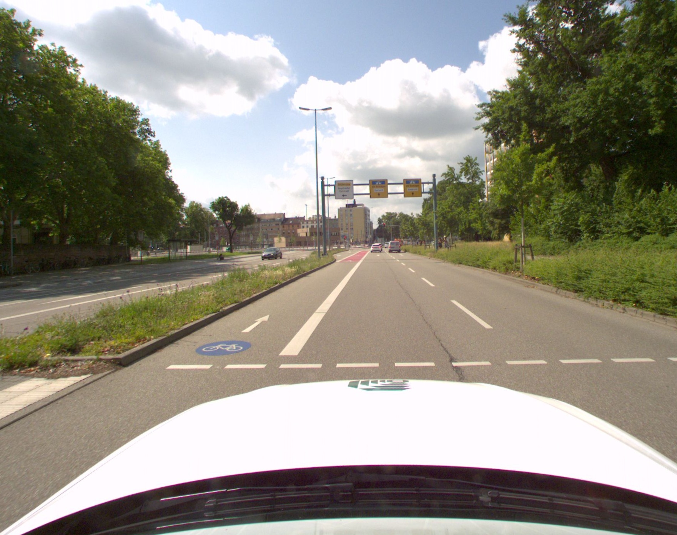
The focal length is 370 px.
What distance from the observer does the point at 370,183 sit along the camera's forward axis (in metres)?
34.8

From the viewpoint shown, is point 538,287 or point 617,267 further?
point 538,287

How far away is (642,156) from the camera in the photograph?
24553 millimetres

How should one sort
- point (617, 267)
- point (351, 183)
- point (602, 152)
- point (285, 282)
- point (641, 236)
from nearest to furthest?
point (617, 267)
point (285, 282)
point (641, 236)
point (602, 152)
point (351, 183)

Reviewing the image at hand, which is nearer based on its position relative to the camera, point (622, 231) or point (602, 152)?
point (622, 231)

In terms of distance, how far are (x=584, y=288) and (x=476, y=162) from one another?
5801 cm

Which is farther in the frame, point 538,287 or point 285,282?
point 285,282

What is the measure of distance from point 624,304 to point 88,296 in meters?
15.9

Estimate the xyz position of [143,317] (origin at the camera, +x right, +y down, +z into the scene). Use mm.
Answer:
(-3512, 870, 7269)

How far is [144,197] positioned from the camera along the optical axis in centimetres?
3418

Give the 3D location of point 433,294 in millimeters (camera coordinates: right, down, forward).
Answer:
(2665, 745, 10232)

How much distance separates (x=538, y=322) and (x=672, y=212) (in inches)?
534

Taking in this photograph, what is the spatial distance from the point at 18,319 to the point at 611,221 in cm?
2267

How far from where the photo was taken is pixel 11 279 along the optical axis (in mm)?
24430

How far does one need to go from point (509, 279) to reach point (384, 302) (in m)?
6.60

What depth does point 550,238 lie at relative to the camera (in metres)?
24.1

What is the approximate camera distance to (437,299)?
9.49m

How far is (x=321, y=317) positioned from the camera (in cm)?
759

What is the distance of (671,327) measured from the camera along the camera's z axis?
5.74 m

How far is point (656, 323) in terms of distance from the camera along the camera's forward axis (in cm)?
606

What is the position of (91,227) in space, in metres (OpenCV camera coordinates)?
(-30.43, -5.14, 49.44)

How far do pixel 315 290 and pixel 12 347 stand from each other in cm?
741

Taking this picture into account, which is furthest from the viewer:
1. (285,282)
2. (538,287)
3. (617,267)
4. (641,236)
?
(641,236)
